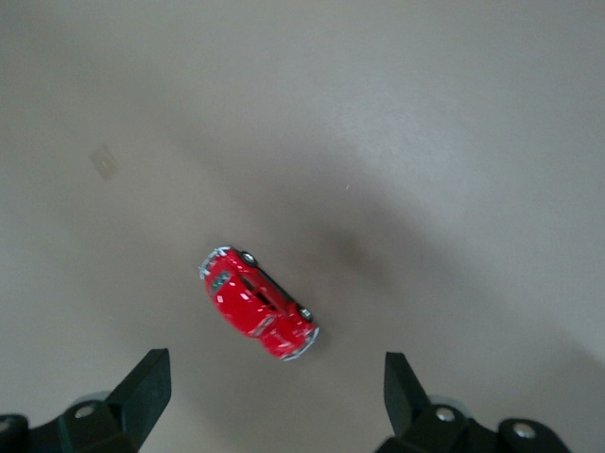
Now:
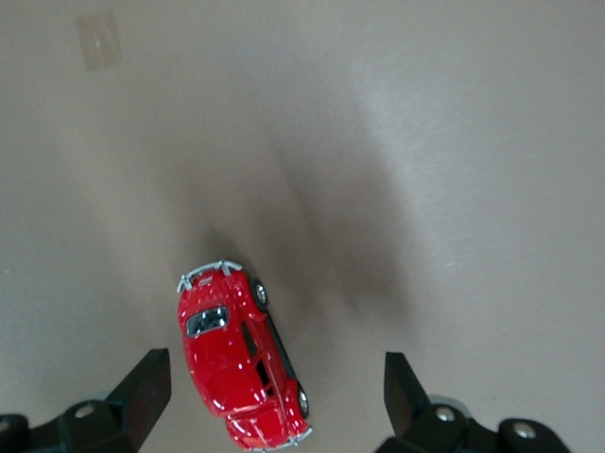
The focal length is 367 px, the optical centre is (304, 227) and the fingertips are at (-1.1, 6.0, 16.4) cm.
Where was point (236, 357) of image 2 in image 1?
[243, 295]
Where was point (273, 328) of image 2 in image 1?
[265, 275]
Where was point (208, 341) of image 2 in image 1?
[224, 293]
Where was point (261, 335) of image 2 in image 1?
[255, 279]
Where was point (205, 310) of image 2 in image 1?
[216, 278]
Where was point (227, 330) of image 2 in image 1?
[232, 283]
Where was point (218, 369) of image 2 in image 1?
[236, 306]
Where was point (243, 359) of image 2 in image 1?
[247, 295]
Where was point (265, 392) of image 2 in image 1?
[269, 309]
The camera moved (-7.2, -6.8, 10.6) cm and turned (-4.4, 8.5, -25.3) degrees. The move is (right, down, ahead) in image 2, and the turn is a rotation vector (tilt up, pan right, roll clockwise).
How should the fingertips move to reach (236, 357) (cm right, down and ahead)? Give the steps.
Same point in image 1: (243, 295)
Lens distortion: small
With the camera's turn undone = (243, 295) rotated by (4.4, -8.5, 25.3) degrees = (169, 224)
Shift in y = 224 - 357 = -133 px
Pixels from centre = 224 - 227 = -3 px
Depth = (focal length * move down - pixels from centre * move ahead) / shift = (367 * (-6.8) - (-3) * 10.6) / (-133) = (-2495.6 - (-31.8)) / (-133) = -2463.8 / (-133) = 18.5 cm
Right of the camera = (x - centre x) * depth / focal length = (236 - 304) * 18.5 / 367 = -3.4 cm
Down from the camera = (y - centre y) * depth / focal length = (357 - 227) * 18.5 / 367 = 6.6 cm
Offset = (right, down, depth) - fingertips = (-3.4, 6.6, 18.5) - (-1.1, 6.0, 16.4) = (-2.3, 0.6, 2.1) cm
Between the fingers? no
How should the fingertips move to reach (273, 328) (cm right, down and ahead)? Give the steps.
Same point in image 1: (265, 275)
Lens distortion: small
With the camera's turn undone = (265, 275) rotated by (4.4, -8.5, 25.3) degrees = (199, 215)
Shift in y = 215 - 328 = -113 px
Pixels from centre = 215 - 227 = -12 px
Depth = (focal length * move down - pixels from centre * move ahead) / shift = (367 * (-6.8) - (-12) * 10.6) / (-113) = (-2495.6 - (-127.2)) / (-113) = -2368.4 / (-113) = 21.0 cm
Right of the camera = (x - centre x) * depth / focal length = (273 - 304) * 21.0 / 367 = -1.8 cm
Down from the camera = (y - centre y) * depth / focal length = (328 - 227) * 21.0 / 367 = 5.8 cm
Offset = (right, down, depth) - fingertips = (-1.8, 5.8, 21.0) - (-1.1, 6.0, 16.4) = (-0.7, -0.2, 4.6) cm
Between the fingers? no
